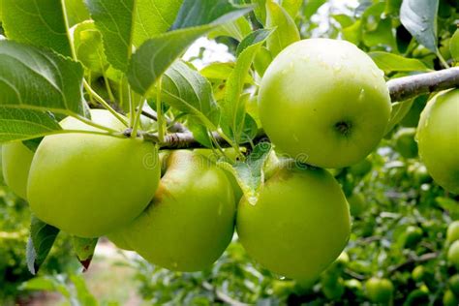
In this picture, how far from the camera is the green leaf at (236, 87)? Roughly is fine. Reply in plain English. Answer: About 0.45 meters.
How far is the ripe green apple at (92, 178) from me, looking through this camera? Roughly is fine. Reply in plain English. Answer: Depth: 0.40 meters.
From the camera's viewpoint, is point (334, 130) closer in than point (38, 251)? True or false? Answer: True
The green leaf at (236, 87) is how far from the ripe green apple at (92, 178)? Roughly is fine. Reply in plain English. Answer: They're about 0.10 meters apart.
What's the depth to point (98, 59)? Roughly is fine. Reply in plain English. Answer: Roughly 0.47 meters.
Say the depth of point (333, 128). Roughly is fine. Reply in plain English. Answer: 0.41 meters, roughly.
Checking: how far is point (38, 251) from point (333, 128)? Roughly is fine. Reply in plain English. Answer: Somewhere around 0.22 meters.
